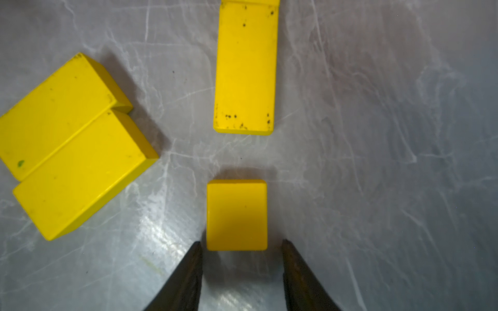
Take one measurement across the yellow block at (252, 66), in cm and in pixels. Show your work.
Actual size ≈ 3.0 cm
Endpoints: (217, 65), (275, 67)
Size in pixels = √((275 - 217)² + (67 - 65)²) = 58 px
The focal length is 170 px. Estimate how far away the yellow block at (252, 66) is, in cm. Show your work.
Depth = focal length · actual size / size in pixels = 170 · 3.0 / 58 = 8.8 cm
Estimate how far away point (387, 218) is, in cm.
10.2
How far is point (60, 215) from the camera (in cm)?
8.5
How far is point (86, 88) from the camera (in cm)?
8.7
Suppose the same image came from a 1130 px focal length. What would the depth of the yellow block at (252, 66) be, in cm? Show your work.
Depth = focal length · actual size / size in pixels = 1130 · 3.0 / 58 = 58.4 cm
